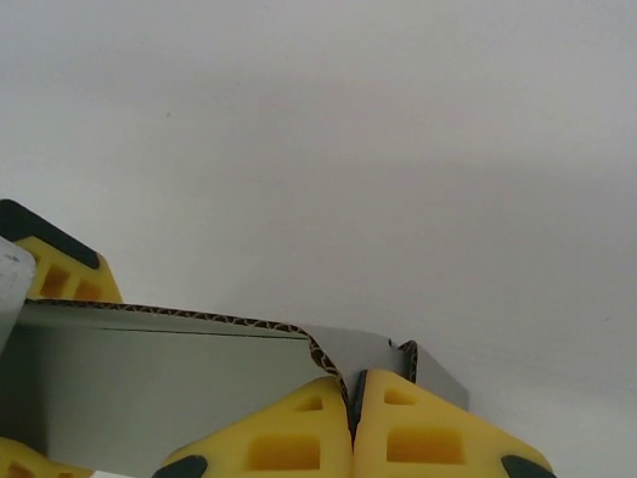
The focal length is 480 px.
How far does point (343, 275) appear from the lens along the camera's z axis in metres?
0.24

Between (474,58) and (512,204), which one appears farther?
(474,58)

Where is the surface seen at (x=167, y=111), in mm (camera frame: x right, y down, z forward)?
(-109, -93, 348)

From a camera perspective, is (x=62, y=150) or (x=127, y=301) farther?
(x=62, y=150)

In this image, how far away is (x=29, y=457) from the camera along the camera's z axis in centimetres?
13.7

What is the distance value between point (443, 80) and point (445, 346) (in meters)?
0.15

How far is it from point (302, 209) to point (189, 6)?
228 mm

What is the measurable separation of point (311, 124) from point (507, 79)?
11.5cm

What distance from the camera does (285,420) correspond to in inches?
2.98

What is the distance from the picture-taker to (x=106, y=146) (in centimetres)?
36.1

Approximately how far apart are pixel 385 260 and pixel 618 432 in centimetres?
11.9

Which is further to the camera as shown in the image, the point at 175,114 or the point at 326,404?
the point at 175,114

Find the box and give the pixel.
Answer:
(152, 386)

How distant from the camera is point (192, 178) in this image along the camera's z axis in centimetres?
31.3

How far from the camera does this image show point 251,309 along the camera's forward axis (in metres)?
0.26

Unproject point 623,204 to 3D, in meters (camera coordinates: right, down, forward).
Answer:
(0.134, -0.015, 0.200)

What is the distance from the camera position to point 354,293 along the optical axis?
0.24 metres

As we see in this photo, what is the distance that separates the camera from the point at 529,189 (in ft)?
0.72
